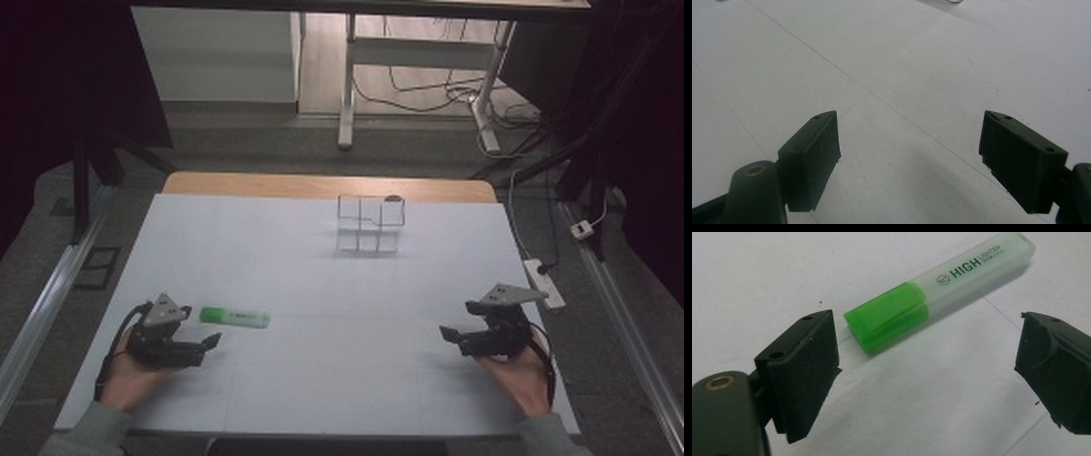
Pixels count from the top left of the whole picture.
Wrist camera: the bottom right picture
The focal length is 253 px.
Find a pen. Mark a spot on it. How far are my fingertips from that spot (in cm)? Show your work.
Where the fingertips would meet: at (922, 339), depth ≈ 10.8 cm
Pen: at (938, 290), depth ≈ 13.6 cm
Ahead = object depth - fingertip depth = 13.6 - 10.8 = 2.8 cm
Right of the fingertips ≈ 1.0 cm
Down from the fingertips ≈ -2.8 cm
Distance = sqrt(ahead^2 + right^2 + down^2) = sqrt(2.8^2 + 1.0^2 + (-2.8)^2) = 4.1 cm
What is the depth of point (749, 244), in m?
0.170
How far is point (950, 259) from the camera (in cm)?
15.0
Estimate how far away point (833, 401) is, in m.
0.123
